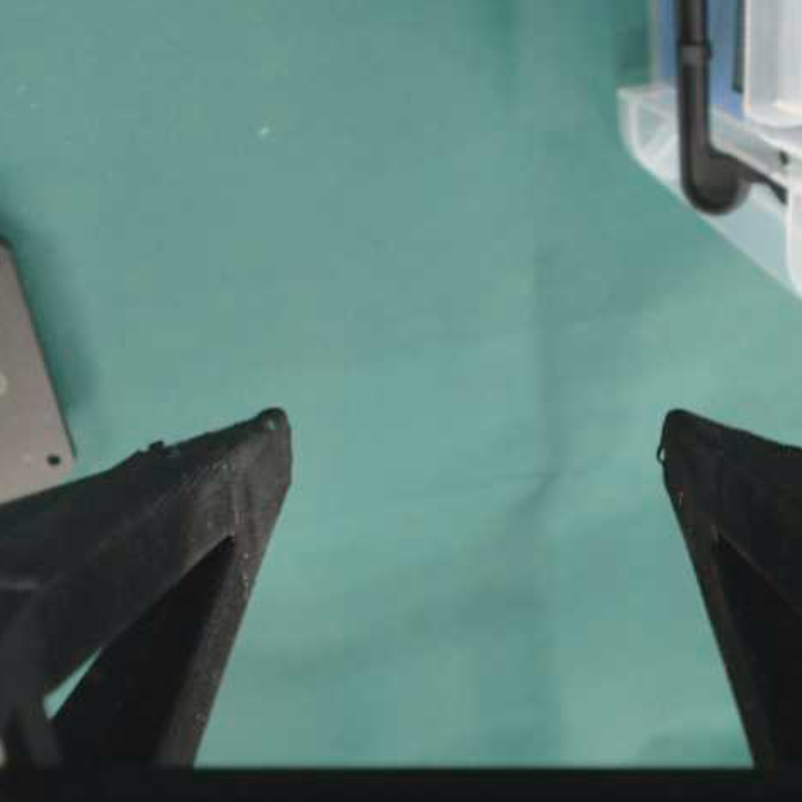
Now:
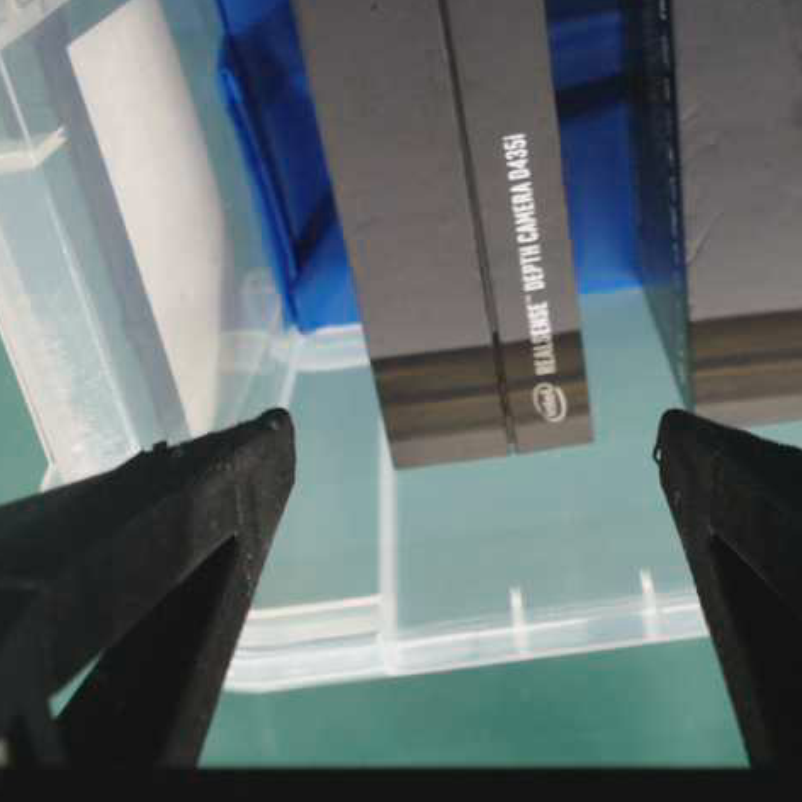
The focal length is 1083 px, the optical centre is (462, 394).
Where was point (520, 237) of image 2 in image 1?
out of view
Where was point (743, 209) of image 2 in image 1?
out of view
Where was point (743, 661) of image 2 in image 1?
on the gripper
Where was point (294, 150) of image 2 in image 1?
out of view
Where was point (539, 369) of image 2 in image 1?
out of view
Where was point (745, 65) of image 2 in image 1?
out of view
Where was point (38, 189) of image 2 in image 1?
out of view
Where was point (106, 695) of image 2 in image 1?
on the gripper
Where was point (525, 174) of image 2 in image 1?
out of view
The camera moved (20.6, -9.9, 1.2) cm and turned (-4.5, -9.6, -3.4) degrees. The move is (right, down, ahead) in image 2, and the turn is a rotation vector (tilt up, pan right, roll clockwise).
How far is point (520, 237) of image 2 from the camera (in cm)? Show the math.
In image 1: out of view, so can't triangulate
Depth by eye: about 24.7 cm
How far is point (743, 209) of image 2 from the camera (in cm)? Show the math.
In image 1: out of view, so can't triangulate
Depth by eye: about 24.6 cm
